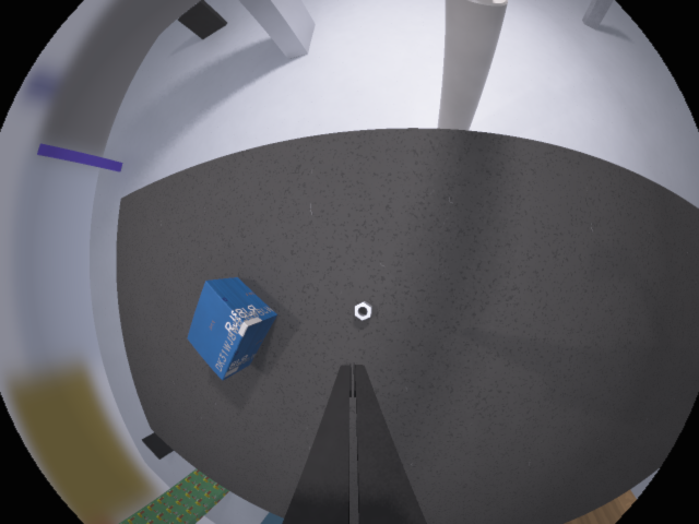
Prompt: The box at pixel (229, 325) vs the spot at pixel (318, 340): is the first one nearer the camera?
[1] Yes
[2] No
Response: 1

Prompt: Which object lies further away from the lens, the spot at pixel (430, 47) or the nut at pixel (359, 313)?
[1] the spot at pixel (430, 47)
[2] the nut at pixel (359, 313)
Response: 1

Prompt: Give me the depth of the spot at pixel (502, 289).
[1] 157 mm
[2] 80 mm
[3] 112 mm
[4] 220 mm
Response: 1

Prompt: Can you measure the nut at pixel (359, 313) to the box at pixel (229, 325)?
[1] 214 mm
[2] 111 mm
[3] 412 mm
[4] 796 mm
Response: 2

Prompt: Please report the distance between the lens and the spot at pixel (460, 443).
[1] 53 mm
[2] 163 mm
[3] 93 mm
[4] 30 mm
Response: 2

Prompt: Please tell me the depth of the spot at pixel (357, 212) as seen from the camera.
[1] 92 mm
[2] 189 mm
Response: 2

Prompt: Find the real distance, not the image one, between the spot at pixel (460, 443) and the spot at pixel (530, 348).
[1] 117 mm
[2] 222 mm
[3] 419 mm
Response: 1

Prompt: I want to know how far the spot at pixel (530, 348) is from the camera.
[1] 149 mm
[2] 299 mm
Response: 1

